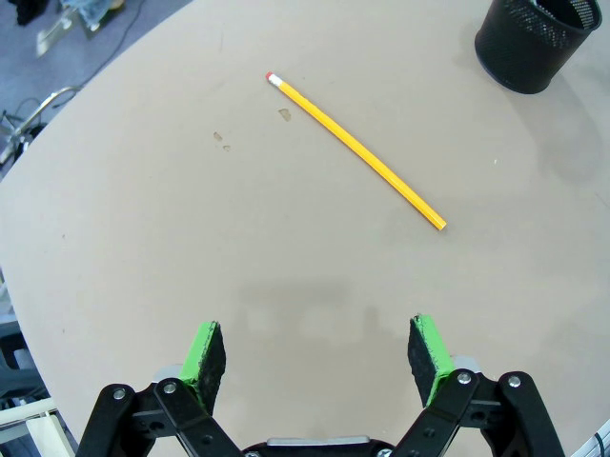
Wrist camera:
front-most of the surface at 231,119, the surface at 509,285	The surface at 509,285
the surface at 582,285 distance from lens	0.211 meters
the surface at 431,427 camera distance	0.073 meters
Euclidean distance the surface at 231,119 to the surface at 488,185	0.210 meters
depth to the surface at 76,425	0.257 meters
